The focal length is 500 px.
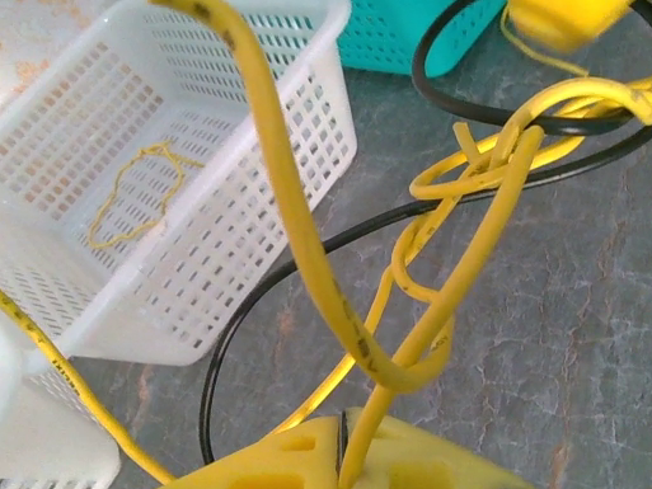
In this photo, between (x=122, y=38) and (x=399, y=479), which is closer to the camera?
(x=399, y=479)

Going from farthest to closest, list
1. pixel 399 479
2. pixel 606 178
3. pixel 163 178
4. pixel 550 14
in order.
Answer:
pixel 163 178
pixel 606 178
pixel 550 14
pixel 399 479

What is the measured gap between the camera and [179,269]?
0.257 meters

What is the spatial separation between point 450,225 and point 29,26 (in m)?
0.432

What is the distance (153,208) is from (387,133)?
21.9 centimetres

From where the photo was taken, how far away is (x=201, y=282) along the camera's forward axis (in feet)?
0.911

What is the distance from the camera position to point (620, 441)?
18.9 cm

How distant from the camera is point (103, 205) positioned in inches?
19.25

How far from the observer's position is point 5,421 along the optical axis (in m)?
0.210

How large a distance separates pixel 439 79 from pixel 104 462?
0.331 metres

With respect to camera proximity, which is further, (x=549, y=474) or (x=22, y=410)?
(x=22, y=410)

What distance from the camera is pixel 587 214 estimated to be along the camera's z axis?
0.249m

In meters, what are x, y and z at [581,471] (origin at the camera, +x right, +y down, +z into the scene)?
(0.101, 0.090, 0.191)

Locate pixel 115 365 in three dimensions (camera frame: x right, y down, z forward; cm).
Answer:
(-15.2, 8.7, 36.4)

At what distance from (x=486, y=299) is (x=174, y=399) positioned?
7.93 inches

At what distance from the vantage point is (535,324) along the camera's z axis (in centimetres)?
23.2

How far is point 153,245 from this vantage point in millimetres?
229
